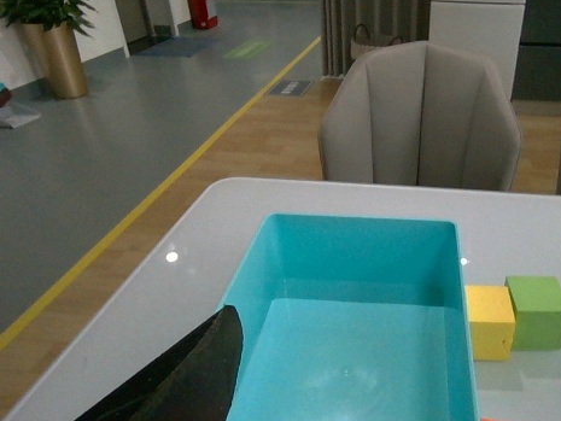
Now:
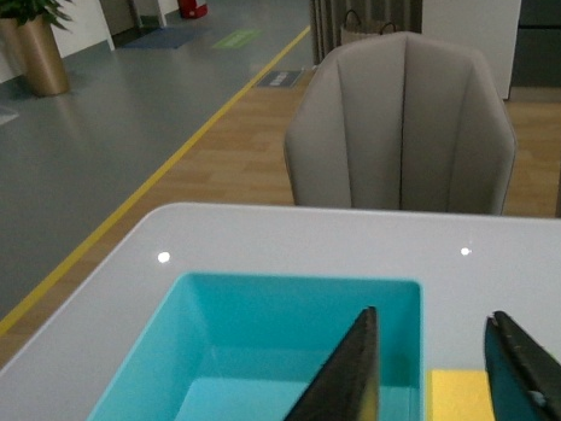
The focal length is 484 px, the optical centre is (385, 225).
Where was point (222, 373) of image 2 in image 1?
[293, 298]
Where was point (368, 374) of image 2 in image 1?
on the gripper
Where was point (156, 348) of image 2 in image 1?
[253, 265]
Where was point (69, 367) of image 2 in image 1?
[166, 294]
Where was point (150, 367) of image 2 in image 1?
[250, 278]
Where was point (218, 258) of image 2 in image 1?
hidden
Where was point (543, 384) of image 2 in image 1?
on the gripper
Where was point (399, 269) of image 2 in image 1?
hidden
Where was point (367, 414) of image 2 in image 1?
on the gripper
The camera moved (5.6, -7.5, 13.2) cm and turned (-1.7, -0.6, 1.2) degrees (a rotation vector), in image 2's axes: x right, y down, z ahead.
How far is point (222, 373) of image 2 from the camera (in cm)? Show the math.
Same point in image 1: (293, 298)
Lens distortion: small
With the camera's turn undone = (293, 298) rotated by (1.7, 0.6, -1.2) degrees = (300, 285)
Shift in y = 285 - 373 = -88 px
Pixels from centre = 285 - 225 = 60 px
Depth = (focal length * move down - pixels from centre * move ahead) / shift = (484 * (-7.5) - 60 * 13.2) / (-88) = (-3630 - 792) / (-88) = -4422 / (-88) = 50.2 cm
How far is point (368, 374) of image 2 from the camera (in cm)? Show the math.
Same point in image 1: it moves with the camera, so can't triangulate
Depth: about 7.8 cm
